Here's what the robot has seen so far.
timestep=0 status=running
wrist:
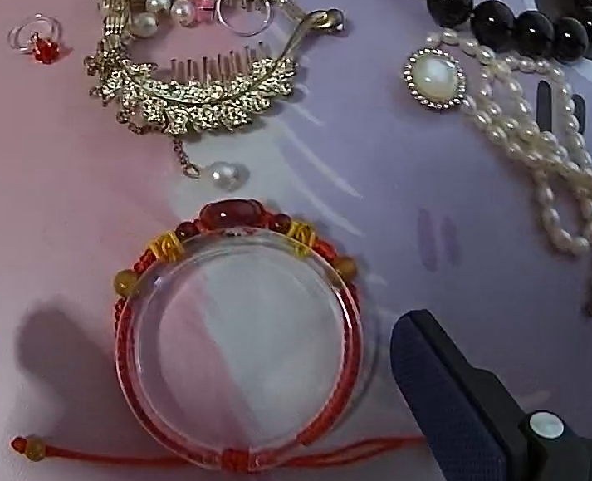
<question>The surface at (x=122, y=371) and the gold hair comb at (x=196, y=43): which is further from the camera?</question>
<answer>the gold hair comb at (x=196, y=43)</answer>
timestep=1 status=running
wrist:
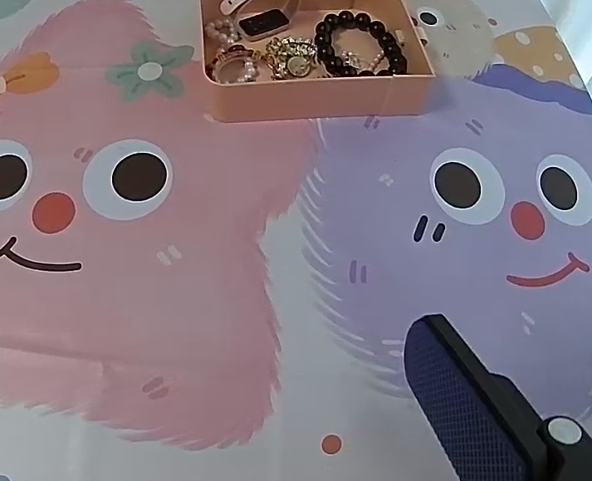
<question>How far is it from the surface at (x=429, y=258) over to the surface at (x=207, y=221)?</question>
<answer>about 16.4 centimetres</answer>
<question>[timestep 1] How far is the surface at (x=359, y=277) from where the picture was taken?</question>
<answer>about 35.7 centimetres</answer>
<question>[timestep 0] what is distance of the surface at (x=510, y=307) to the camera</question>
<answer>about 13.5 centimetres</answer>
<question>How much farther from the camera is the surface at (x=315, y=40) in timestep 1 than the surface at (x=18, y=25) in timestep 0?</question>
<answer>28.1 centimetres</answer>
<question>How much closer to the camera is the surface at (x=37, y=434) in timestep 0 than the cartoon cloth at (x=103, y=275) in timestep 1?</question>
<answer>22.4 centimetres</answer>
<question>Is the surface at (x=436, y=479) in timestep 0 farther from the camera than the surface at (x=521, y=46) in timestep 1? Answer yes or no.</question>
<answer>no</answer>
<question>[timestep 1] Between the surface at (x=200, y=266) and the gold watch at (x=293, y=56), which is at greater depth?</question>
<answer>the gold watch at (x=293, y=56)</answer>
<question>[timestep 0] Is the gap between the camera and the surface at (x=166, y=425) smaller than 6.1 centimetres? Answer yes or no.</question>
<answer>no</answer>
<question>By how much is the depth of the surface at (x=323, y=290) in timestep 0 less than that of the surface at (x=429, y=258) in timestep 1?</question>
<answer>23.9 centimetres</answer>
